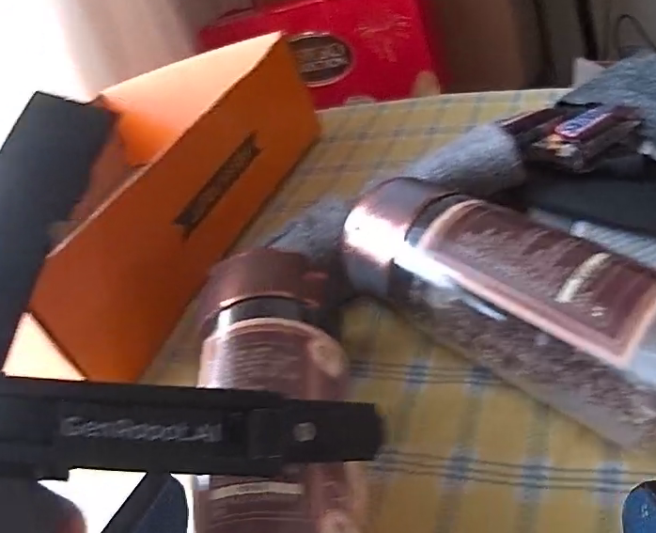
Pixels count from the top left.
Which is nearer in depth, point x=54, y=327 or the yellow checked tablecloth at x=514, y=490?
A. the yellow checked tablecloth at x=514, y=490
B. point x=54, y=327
A. the yellow checked tablecloth at x=514, y=490
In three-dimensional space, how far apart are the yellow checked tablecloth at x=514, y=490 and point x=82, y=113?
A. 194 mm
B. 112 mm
A. 194 mm
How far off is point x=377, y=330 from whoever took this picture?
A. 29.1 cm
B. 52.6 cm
A. 29.1 cm
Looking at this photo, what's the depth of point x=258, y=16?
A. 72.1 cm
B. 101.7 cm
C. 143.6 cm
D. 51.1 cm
A. 72.1 cm
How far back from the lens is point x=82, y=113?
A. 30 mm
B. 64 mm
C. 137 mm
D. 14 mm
C. 137 mm
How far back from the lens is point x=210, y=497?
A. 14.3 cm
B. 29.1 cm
A. 14.3 cm
